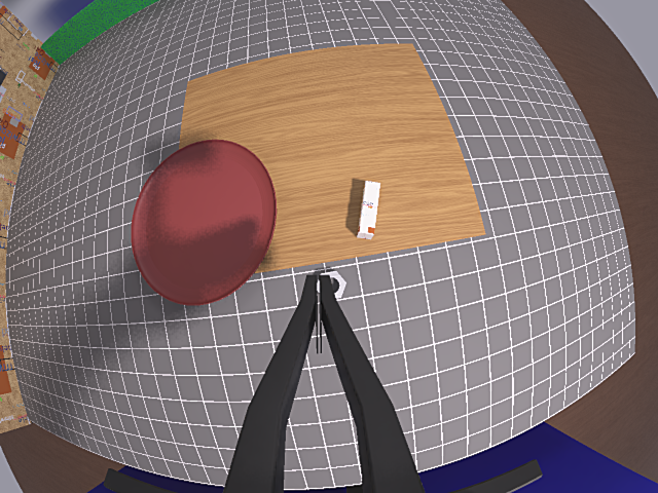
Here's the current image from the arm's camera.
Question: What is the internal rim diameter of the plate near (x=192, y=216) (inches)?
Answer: 7

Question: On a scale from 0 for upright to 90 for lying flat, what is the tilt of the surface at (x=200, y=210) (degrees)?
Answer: 90

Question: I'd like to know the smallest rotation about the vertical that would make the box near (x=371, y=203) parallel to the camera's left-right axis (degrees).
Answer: 81

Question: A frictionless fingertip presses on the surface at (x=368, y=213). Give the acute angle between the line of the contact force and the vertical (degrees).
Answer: 0

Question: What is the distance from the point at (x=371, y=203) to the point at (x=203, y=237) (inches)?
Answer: 7

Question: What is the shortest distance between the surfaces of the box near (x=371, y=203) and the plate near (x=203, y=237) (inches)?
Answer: 3

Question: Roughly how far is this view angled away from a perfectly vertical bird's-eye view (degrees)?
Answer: 9

